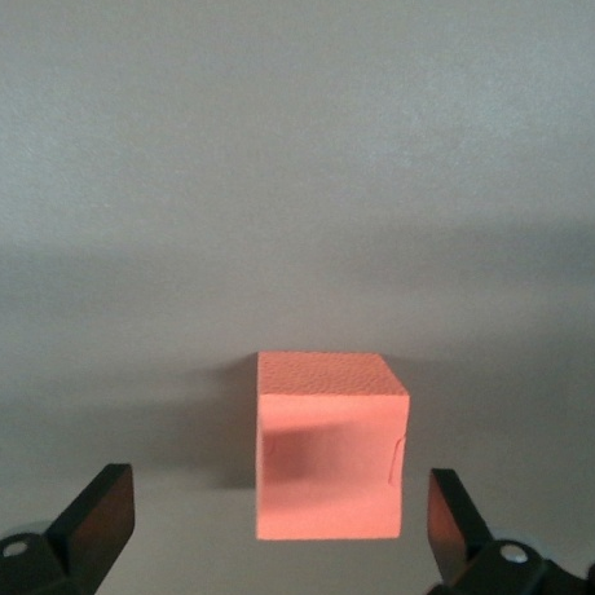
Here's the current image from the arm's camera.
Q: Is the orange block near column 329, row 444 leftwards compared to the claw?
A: No
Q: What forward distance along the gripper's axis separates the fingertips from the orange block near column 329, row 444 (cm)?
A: 2.6
